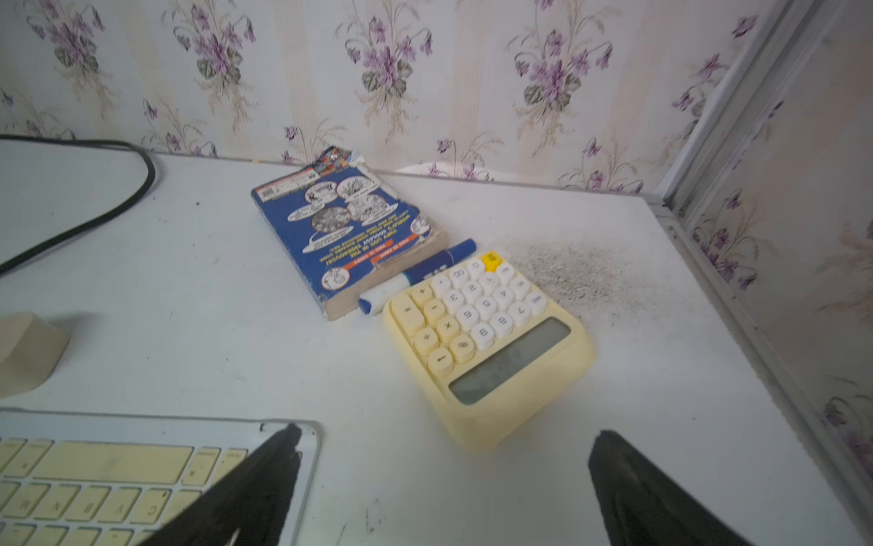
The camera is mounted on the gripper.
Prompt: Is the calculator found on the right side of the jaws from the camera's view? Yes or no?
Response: Yes

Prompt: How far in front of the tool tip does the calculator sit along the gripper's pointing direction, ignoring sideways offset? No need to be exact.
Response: 4 inches

